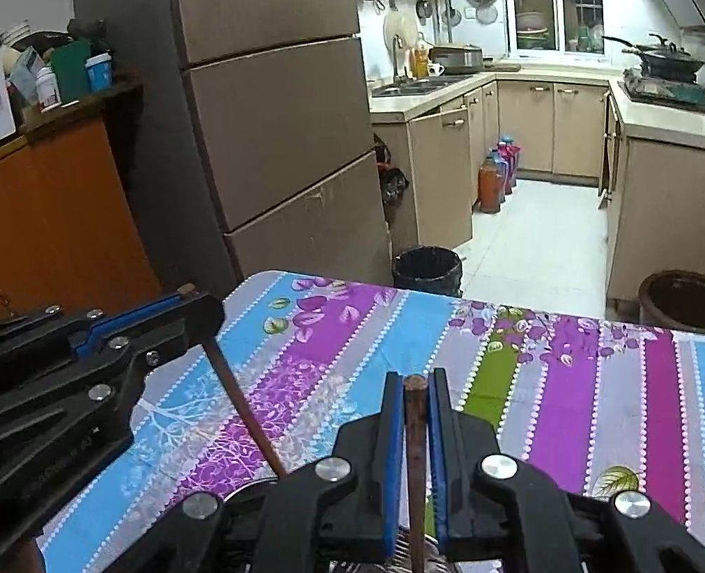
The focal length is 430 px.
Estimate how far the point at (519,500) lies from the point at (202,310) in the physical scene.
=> ~13.0 centimetres
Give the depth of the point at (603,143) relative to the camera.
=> Depth: 234.7 centimetres.
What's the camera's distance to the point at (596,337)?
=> Estimated at 46.9 centimetres.
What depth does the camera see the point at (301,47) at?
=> Its depth is about 87.9 centimetres.
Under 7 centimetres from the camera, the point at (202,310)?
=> nope
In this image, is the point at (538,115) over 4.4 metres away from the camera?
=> nope
